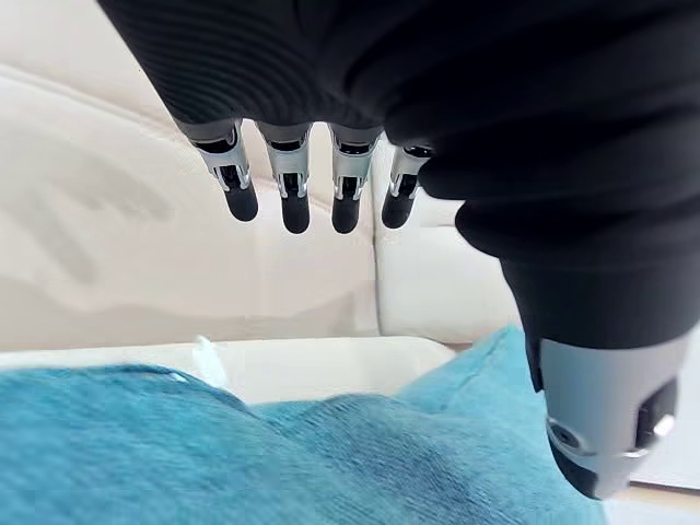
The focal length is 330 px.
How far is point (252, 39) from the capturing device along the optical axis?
60mm

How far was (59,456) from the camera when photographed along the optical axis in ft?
0.254

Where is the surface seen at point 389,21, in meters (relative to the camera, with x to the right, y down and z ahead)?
(0.005, -0.037, 0.049)

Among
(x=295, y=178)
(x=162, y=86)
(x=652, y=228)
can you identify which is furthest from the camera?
(x=295, y=178)

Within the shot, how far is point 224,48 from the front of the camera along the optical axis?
0.204 feet

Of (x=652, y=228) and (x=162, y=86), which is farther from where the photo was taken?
(x=162, y=86)

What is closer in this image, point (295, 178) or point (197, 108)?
point (197, 108)

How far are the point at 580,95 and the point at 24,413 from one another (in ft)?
0.446

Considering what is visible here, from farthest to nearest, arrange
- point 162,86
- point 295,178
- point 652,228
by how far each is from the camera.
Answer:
point 295,178 > point 162,86 > point 652,228

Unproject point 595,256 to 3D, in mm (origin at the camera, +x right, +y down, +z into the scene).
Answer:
(43, -3, 61)

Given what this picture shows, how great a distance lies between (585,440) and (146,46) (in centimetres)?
14.7

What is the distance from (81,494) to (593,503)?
0.221 meters

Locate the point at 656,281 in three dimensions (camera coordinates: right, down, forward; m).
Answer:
(0.055, 0.002, 0.061)

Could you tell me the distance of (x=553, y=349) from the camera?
3.32 inches

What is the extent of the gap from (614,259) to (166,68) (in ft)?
0.313

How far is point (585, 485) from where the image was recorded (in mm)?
114

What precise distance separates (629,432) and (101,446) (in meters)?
0.144

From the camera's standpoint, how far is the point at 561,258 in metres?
0.064

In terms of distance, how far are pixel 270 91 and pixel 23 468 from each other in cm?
10.5

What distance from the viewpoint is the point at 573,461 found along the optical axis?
10.8cm

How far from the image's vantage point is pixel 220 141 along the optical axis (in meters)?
0.114

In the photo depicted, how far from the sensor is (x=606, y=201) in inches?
2.17

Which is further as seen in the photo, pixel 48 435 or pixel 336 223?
pixel 336 223
